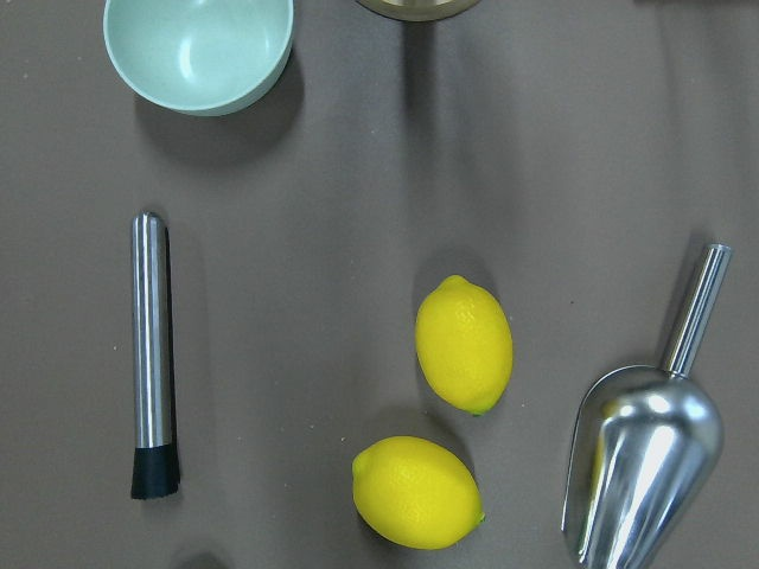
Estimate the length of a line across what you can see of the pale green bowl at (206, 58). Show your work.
True size ≈ 12.3 cm
Edges: (110, 58), (287, 58)
Apparent size = 287 - 110 = 177 px
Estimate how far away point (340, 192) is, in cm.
42.0
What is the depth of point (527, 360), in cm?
40.1
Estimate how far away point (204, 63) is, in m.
0.428
